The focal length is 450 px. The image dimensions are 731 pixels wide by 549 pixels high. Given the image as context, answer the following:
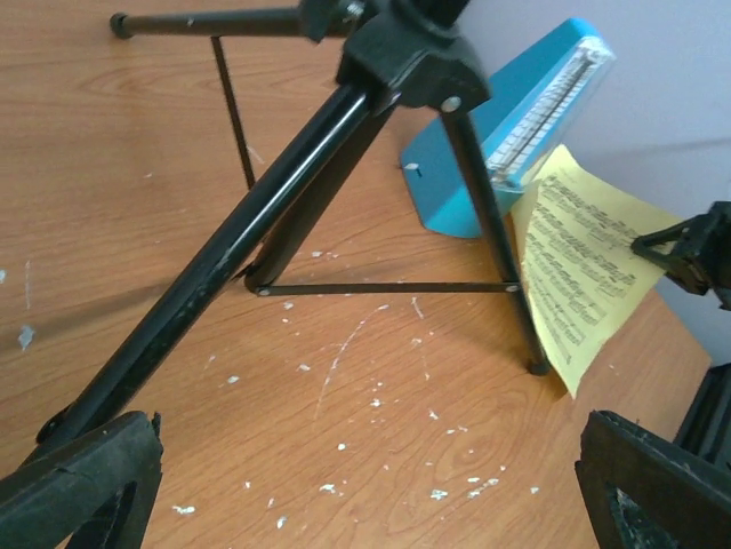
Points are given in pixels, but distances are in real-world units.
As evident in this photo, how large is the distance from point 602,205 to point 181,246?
0.459 m

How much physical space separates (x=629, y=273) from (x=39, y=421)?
52.2 cm

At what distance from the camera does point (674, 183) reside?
2.034 ft

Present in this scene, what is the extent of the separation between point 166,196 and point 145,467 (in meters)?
0.261

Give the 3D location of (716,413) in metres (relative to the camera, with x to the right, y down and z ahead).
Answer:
(0.421, 0.163, 0.525)

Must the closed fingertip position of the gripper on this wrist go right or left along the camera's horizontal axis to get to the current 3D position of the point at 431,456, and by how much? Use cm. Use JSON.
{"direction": "right", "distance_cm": 4.7}

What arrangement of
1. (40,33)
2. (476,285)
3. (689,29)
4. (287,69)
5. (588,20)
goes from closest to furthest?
(476,285) < (40,33) < (287,69) < (689,29) < (588,20)

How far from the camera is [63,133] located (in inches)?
11.80

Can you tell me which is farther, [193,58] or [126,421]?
[193,58]

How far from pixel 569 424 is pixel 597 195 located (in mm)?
276

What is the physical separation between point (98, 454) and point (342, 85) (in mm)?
125

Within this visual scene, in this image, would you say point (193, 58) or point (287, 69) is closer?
point (193, 58)

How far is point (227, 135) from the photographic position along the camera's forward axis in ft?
1.228

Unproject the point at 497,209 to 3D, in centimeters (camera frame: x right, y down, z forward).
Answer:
(7.1, -3.4, 23.2)

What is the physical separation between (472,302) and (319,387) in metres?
0.185

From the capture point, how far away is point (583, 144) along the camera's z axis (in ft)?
2.262

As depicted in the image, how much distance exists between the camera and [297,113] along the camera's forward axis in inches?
17.17

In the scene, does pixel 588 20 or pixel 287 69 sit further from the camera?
pixel 588 20

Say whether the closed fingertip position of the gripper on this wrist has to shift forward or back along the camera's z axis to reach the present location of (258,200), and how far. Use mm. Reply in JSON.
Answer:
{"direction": "forward", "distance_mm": 44}

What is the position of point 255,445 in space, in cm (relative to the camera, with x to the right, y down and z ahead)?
(-6.1, 9.7, 25.6)

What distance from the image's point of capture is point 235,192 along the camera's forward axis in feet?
1.138

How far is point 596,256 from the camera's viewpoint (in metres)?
0.495

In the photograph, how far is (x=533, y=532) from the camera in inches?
12.50

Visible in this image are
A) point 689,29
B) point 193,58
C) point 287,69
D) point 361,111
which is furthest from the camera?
point 689,29

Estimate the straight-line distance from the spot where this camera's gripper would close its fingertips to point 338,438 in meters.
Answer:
0.200

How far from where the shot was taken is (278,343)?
0.975ft

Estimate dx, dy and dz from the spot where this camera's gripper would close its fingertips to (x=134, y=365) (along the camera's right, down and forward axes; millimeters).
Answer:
(-68, -9, 35)
